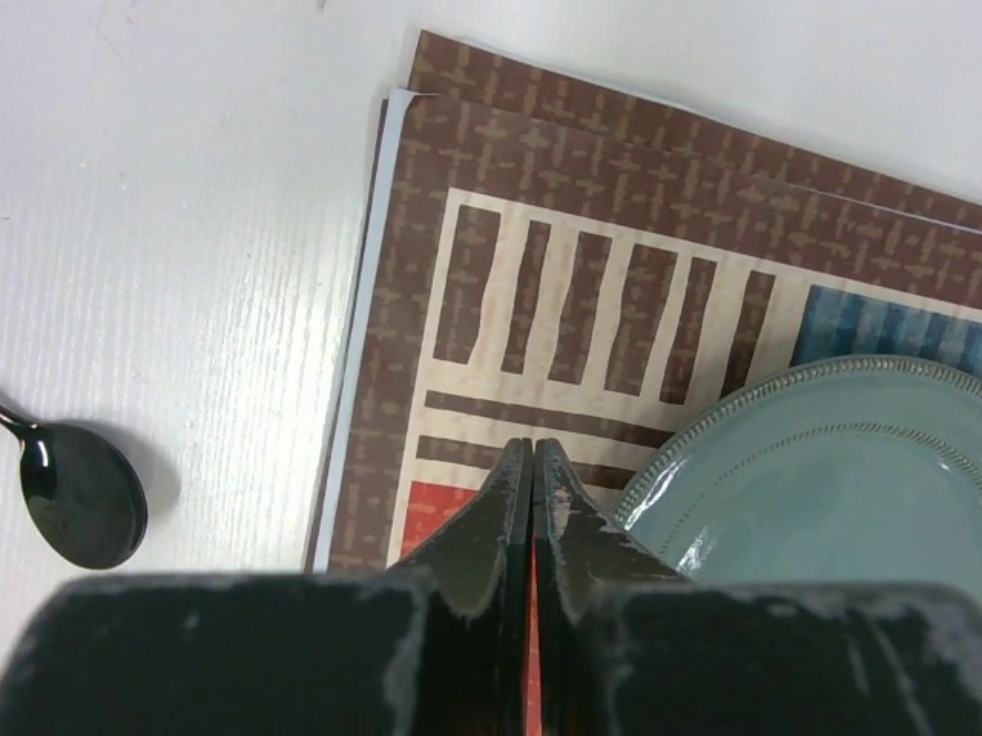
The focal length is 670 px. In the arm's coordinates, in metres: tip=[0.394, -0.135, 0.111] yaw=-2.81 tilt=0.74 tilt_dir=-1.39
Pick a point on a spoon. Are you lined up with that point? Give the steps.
Spoon: at (86, 506)
Spot straight below the gripper: (500, 382)
Error right in the picture: about -0.140 m
Error up in the picture: about -0.036 m
Picture right, in the arm's axes = (cos(yaw), sin(yaw)) = (cos(-2.81), sin(-2.81)) = (-0.946, -0.326)
Picture up, in the arm's axes = (-sin(yaw), cos(yaw)) = (0.326, -0.946)
Move = error right * picture right + error up * picture up = -0.140 * (-0.946, -0.326) + (-0.036) * (0.326, -0.946) = (0.121, 0.080) m
Goal = tip + move = (0.394, -0.135) + (0.121, 0.080) = (0.515, -0.055) m
Distance to move = sqrt(0.121^2 + 0.080^2) = 0.145 m
Lined up (within 0.02 m)? 0.145 >= 0.02, so no
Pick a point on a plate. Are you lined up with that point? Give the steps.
Plate: at (869, 468)
Spot straight below the gripper: (500, 382)
Error right in the picture: about 0.145 m
Error up in the picture: about -0.038 m
Picture right, in the arm's axes = (cos(yaw), sin(yaw)) = (cos(-2.81), sin(-2.81)) = (-0.946, -0.326)
Picture up, in the arm's axes = (-sin(yaw), cos(yaw)) = (0.326, -0.946)
Move = error right * picture right + error up * picture up = 0.145 * (-0.946, -0.326) + (-0.038) * (0.326, -0.946) = (-0.150, -0.011) m
Goal = tip + move = (0.394, -0.135) + (-0.150, -0.011) = (0.244, -0.146) m
Distance to move = sqrt((-0.150)^2 + (-0.011)^2) = 0.150 m
Lined up (within 0.02 m)? 0.150 >= 0.02, so no
